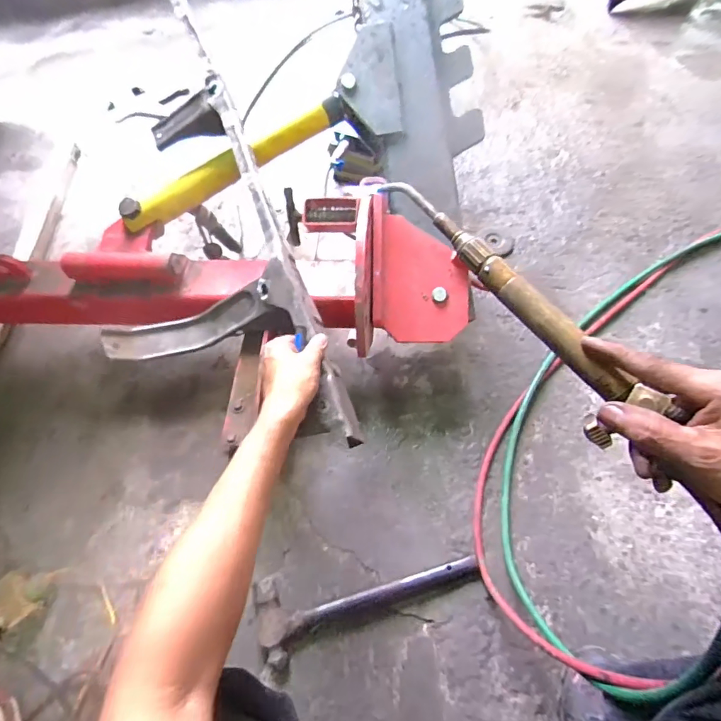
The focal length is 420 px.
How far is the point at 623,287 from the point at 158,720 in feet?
3.425

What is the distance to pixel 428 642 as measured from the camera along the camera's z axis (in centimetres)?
65.6

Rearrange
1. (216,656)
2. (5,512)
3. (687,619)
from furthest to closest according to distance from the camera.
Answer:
1. (5,512)
2. (687,619)
3. (216,656)

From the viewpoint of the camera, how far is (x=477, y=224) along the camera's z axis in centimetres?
100.6

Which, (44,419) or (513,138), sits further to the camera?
(513,138)

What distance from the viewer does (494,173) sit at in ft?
3.568

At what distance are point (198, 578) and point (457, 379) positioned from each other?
60.6 centimetres

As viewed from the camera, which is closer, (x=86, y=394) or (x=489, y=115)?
(x=86, y=394)

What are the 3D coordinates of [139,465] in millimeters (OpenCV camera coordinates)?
(-426, 202, 816)

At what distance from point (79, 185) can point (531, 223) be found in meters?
1.237

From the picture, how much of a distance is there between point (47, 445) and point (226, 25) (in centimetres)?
145.7

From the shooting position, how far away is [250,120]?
4.160ft

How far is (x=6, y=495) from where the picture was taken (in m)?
0.817

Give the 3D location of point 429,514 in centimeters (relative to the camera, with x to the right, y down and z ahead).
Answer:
(12.0, 26.8, 73.8)

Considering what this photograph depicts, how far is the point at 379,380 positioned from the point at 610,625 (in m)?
0.546

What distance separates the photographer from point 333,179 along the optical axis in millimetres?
971

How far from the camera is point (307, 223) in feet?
2.477

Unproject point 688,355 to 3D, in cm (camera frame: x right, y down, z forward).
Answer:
(64.8, -0.9, 83.7)

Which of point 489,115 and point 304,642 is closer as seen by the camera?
point 304,642

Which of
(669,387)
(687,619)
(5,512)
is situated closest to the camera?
(669,387)

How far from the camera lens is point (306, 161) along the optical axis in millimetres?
1003

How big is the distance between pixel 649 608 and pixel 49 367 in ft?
3.984

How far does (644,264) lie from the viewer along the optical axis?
0.962 m
